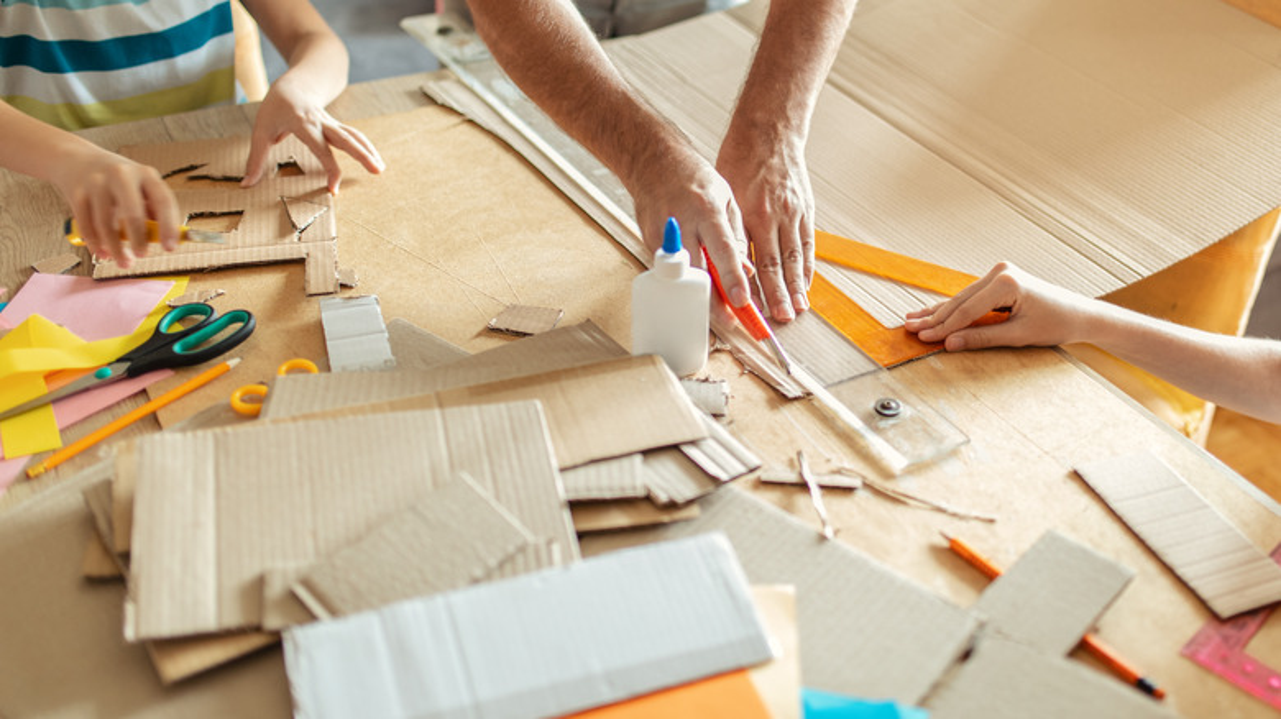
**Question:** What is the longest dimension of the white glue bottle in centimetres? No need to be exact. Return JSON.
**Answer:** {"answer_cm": 11}

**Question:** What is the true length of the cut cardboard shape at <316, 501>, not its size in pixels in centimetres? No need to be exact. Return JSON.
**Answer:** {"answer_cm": 26}

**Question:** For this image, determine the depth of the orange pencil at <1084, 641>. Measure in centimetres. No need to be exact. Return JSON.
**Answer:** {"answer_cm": 74}

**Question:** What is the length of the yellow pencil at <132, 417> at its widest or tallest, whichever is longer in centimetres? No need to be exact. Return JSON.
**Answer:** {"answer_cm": 17}

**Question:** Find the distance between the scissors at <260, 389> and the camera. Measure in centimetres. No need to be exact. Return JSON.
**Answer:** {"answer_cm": 88}

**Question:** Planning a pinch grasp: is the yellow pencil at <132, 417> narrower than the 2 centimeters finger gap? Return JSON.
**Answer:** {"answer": true}

